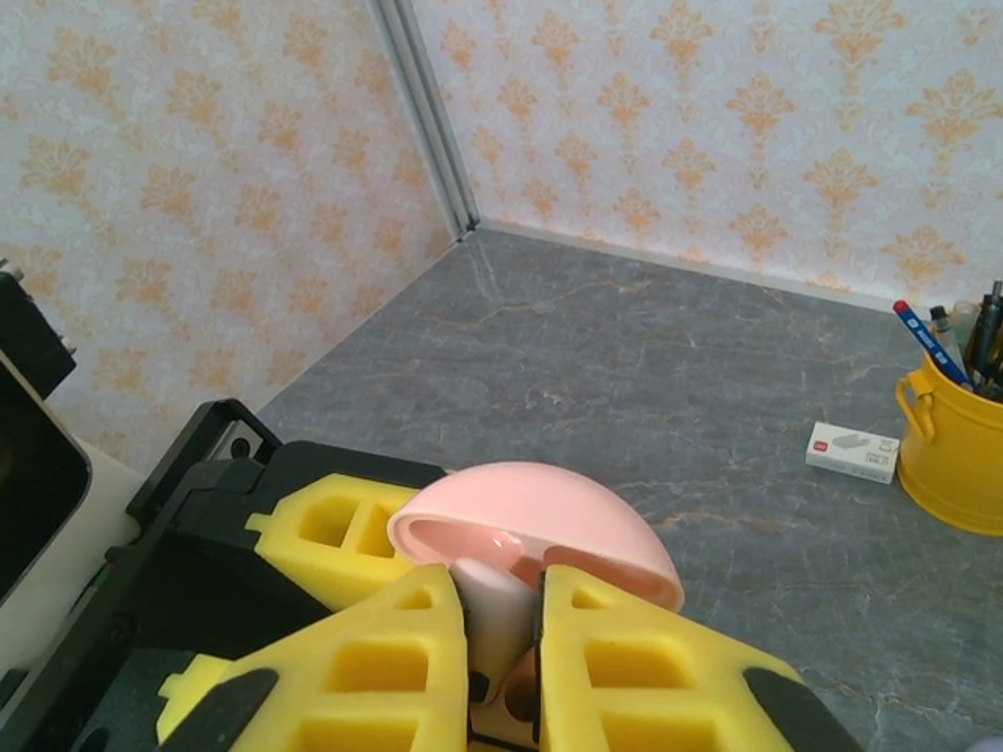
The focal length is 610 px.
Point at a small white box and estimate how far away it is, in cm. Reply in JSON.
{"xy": [843, 450], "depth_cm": 43.1}
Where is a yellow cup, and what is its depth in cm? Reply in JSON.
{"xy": [952, 445], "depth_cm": 35.2}
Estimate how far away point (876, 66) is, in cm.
45.7
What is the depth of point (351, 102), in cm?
73.2
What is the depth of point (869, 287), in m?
0.573
